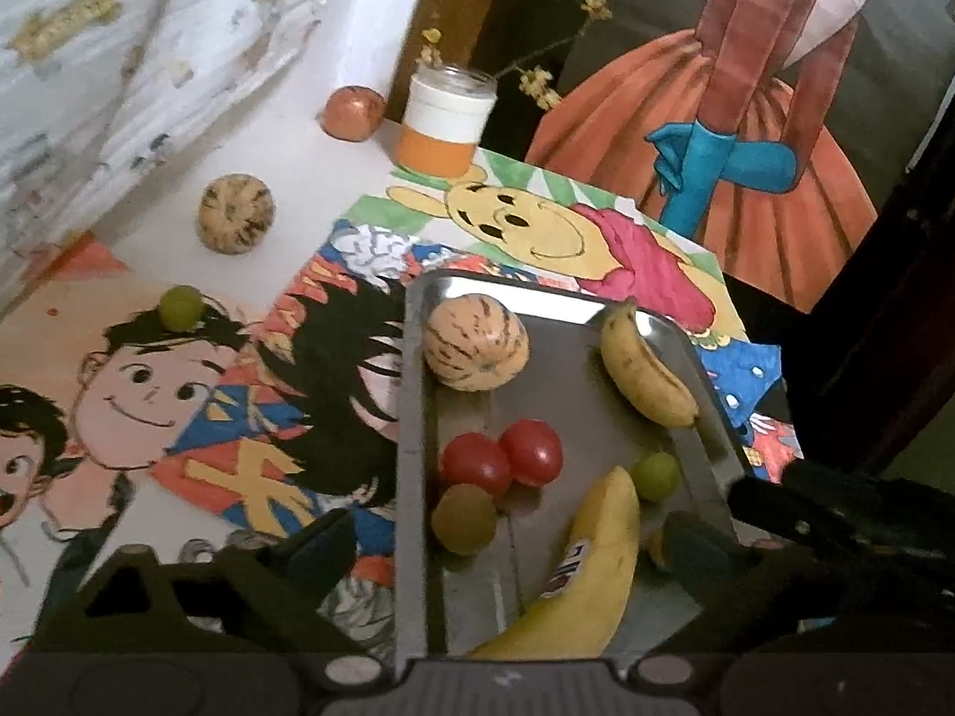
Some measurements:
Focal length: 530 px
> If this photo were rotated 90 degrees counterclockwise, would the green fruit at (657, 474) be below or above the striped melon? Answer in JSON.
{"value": "above"}
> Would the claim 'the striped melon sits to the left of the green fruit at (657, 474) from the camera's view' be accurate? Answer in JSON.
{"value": "yes"}
